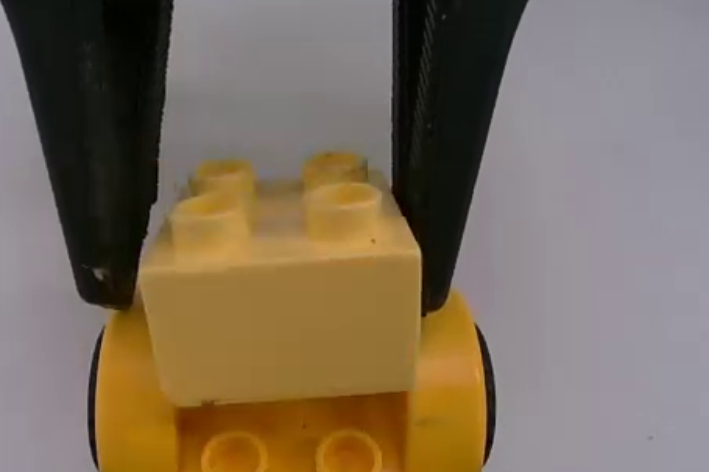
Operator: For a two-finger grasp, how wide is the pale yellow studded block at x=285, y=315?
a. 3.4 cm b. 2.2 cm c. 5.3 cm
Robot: a
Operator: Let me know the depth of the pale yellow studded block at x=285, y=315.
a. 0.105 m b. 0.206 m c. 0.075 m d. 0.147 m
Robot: c
